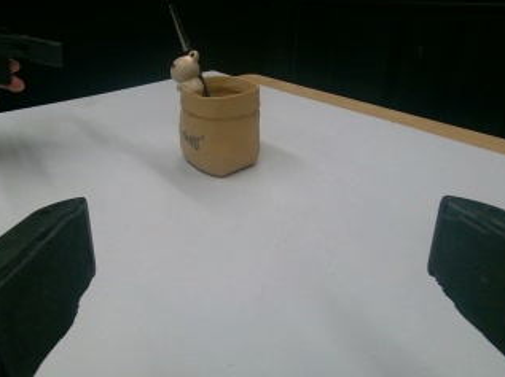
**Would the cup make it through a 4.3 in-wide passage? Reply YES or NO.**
YES

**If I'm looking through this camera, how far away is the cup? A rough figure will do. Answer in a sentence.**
Along the camera's viewing axis, the cup is 12 in out.

